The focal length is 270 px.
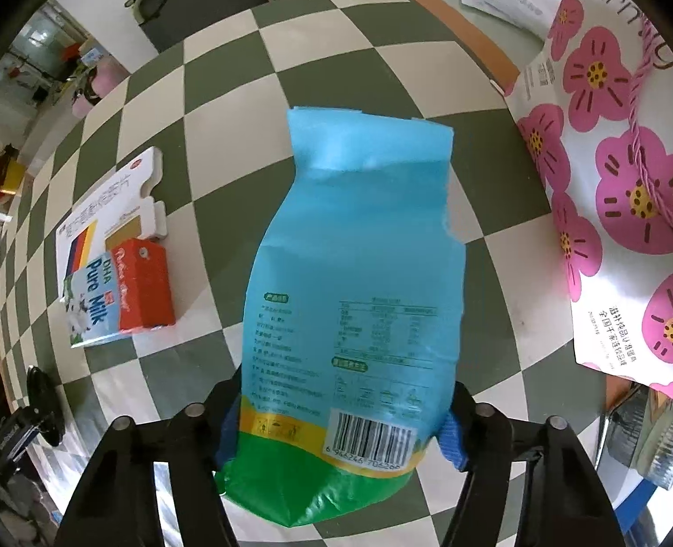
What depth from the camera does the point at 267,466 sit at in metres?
0.074

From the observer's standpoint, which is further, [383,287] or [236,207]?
[236,207]

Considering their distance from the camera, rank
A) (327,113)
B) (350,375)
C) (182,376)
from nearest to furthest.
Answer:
(350,375) → (327,113) → (182,376)

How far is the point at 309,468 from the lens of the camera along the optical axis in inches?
2.86

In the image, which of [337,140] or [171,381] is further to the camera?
[171,381]

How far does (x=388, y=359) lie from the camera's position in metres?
0.081

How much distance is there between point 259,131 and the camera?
5.68 inches

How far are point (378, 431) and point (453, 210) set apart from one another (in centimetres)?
10.9

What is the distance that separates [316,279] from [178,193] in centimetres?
12.2

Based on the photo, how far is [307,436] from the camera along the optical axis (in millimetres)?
78

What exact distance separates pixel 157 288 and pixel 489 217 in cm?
19.4

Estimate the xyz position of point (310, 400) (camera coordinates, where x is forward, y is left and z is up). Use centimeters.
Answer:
(8.3, 0.9, -4.2)

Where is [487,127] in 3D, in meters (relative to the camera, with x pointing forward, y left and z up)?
(0.133, -0.094, 0.093)

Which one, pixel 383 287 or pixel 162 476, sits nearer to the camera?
pixel 383 287

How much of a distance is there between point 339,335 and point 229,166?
0.121 m

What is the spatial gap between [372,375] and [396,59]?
19.2cm

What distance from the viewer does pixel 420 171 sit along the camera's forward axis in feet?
0.349

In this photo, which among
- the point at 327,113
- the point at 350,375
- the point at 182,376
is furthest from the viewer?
the point at 182,376

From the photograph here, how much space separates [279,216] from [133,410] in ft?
0.571

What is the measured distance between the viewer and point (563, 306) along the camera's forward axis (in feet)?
0.382

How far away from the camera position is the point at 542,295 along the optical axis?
11.9 centimetres

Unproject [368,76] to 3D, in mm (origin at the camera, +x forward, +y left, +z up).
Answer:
(141, -21, 127)

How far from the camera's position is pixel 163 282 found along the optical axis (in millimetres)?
141
